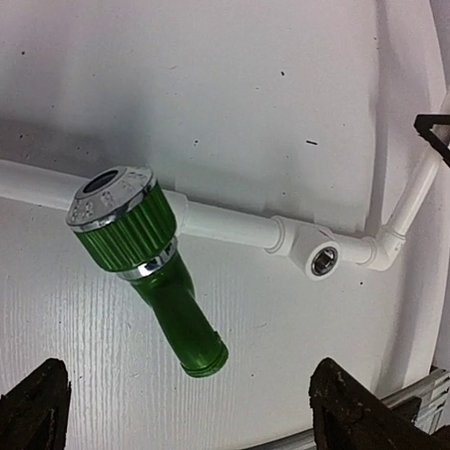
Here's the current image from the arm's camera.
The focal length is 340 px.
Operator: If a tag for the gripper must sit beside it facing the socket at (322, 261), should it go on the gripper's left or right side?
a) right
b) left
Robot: a) right
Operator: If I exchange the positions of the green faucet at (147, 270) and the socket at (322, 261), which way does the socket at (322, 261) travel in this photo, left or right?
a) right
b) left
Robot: b) left
